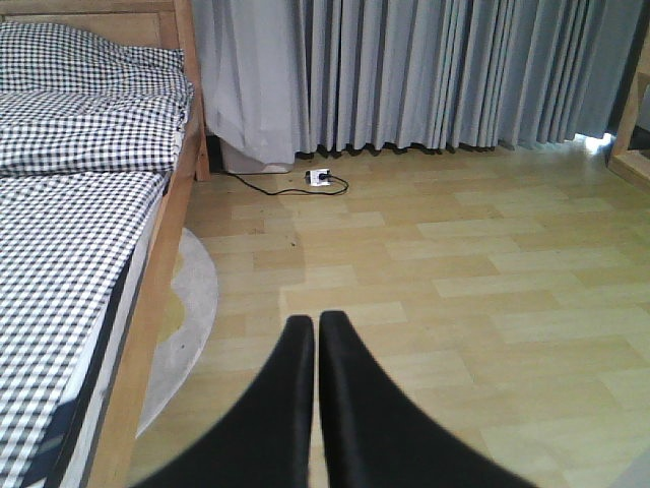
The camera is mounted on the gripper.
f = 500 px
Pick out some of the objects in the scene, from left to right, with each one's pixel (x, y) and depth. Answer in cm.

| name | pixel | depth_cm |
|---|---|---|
| checkered pillow | [33, 56] | 178.7 |
| checkered bed sheet | [67, 239] | 100.2 |
| checkered bed sheet | [72, 100] | 152.2 |
| wooden bed | [169, 23] | 205.1 |
| round rug | [186, 326] | 149.9 |
| gray curtain | [281, 78] | 227.6 |
| white power strip | [313, 178] | 238.1 |

